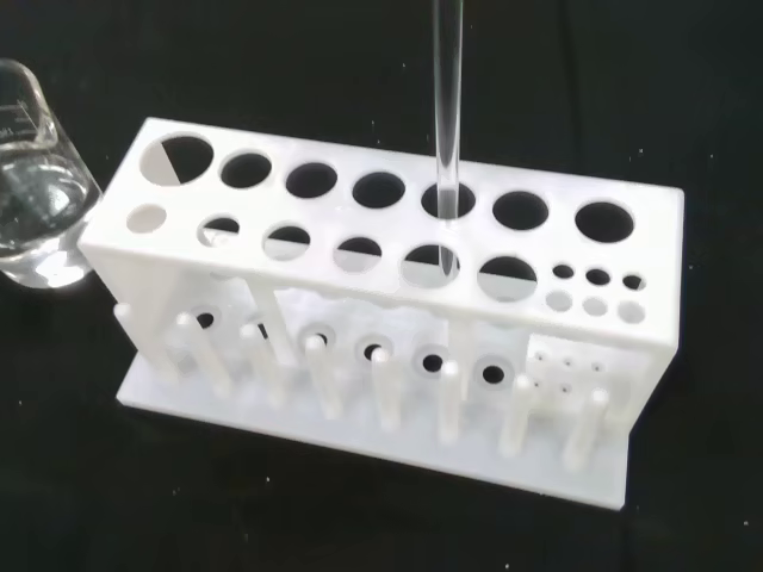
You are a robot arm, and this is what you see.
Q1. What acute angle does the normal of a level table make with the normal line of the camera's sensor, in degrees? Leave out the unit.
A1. 33

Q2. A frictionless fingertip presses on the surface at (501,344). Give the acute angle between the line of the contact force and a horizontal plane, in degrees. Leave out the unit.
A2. 79

